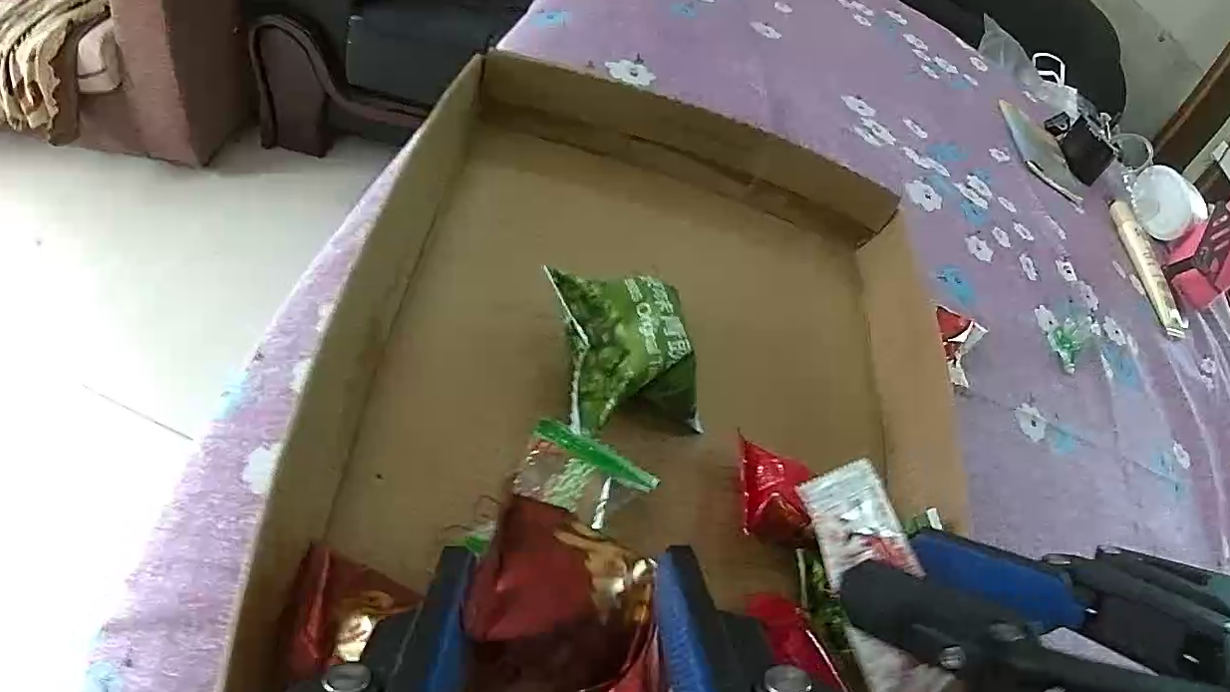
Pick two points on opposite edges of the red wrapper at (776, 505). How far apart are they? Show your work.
Physical span ≈ 2.8 cm
Edges: (775, 453), (777, 543)
Span in the image = √((777 − 775)² + (543 − 453)²) = 90 px
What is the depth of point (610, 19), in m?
0.315
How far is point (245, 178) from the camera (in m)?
1.143
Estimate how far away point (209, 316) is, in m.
1.006
